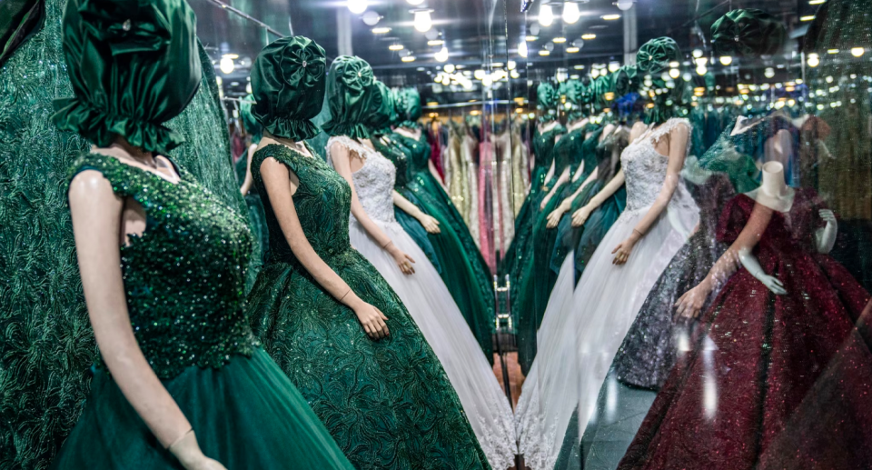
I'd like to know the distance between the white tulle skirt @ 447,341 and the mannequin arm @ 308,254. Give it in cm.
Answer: 133.5cm.
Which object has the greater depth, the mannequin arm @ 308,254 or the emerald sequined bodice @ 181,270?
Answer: The mannequin arm.
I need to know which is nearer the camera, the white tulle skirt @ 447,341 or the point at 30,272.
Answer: The point at 30,272.
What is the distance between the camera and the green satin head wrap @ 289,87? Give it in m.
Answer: 3.111m.
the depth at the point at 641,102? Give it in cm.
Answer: 289.5cm.
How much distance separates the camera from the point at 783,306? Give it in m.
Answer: 2.584m.
